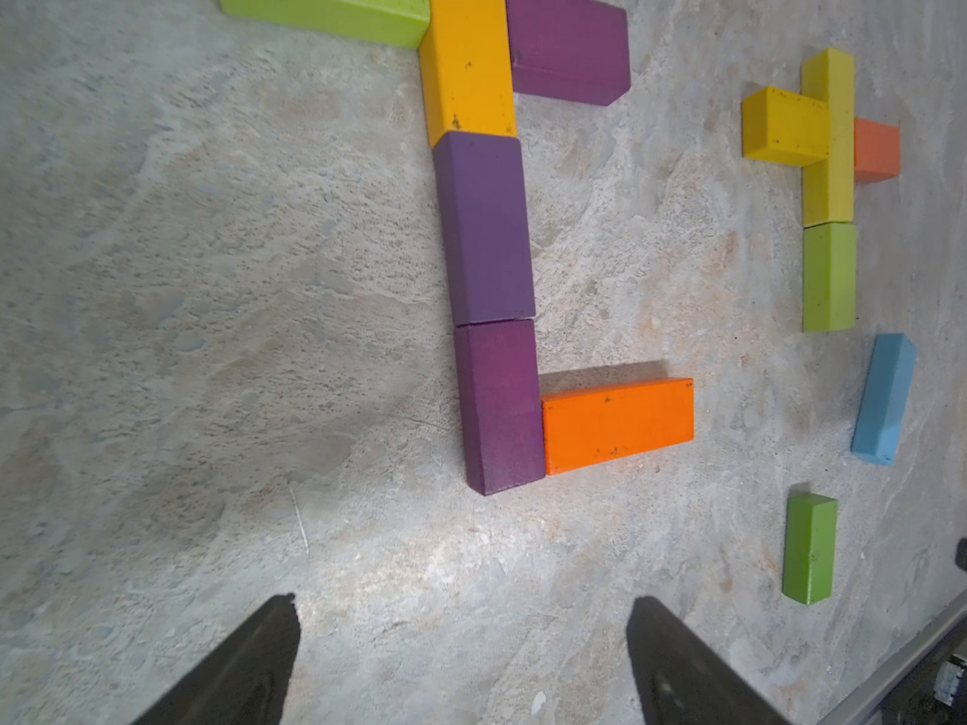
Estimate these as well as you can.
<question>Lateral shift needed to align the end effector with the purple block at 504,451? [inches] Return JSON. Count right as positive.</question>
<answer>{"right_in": 0.5}</answer>
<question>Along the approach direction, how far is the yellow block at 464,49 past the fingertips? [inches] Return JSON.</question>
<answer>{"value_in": 4.0}</answer>
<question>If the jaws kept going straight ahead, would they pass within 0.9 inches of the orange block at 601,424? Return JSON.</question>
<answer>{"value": false}</answer>
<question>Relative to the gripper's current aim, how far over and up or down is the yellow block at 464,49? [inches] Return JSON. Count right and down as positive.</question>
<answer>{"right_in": 0.0, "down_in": -4.7}</answer>
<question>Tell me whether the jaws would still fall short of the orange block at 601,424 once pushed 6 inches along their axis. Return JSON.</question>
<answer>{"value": false}</answer>
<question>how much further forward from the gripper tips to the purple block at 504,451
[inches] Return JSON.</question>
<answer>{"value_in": 2.3}</answer>
